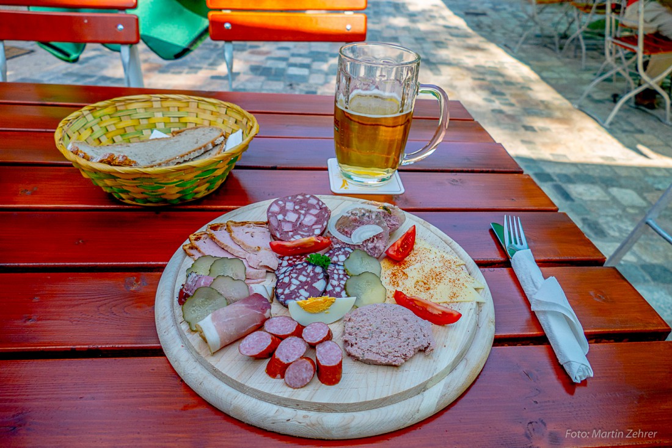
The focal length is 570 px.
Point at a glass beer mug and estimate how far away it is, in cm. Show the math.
Position in the image: (378, 111)
Opposite edges: (374, 185), (383, 44)
Apparent size = √((383 - 374)² + (185 - 44)²) = 141 px
Real size ≈ 15.4 cm
Depth = focal length · real size / apparent size = 570 · 15.4 / 141 = 62.3 cm
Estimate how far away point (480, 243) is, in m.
0.600
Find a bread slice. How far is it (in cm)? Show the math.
Position in the image: (154, 148)
Opposite edges: (73, 152), (224, 138)
Apparent size = √((224 - 73)² + (152 - 138)²) = 152 px
Real size ≈ 17.8 cm
Depth = focal length · real size / apparent size = 570 · 17.8 / 152 = 66.8 cm
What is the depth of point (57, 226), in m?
0.581
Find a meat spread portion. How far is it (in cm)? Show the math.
Position in the image: (385, 334)
Opposite edges: (343, 332), (434, 336)
Apparent size = √((434 - 343)² + (336 - 332)²) = 91 px
Real size ≈ 7.2 cm
Depth = focal length · real size / apparent size = 570 · 7.2 / 91 = 45.1 cm
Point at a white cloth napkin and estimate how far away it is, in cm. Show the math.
Position in the image: (553, 316)
Opposite edges: (518, 251), (587, 376)
Apparent size = √((587 - 518)² + (376 - 251)²) = 143 px
Real size ≈ 12.4 cm
Depth = focal length · real size / apparent size = 570 · 12.4 / 143 = 49.4 cm
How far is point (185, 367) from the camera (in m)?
0.444
